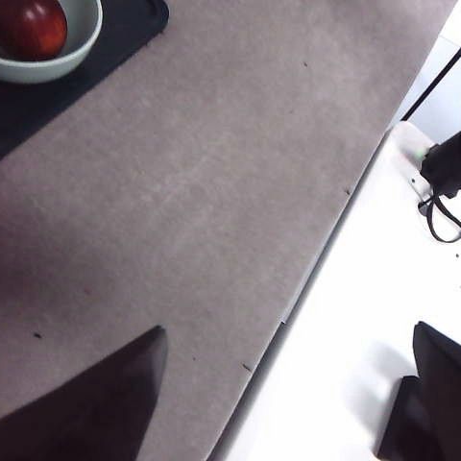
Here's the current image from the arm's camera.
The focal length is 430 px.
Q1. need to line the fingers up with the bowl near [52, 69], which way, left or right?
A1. Left, that's it.

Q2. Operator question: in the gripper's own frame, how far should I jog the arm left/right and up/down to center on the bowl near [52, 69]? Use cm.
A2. Move the gripper 17.9cm to the left and 6.9cm up.

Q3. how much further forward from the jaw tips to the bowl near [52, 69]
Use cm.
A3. Approximately 24.2cm.

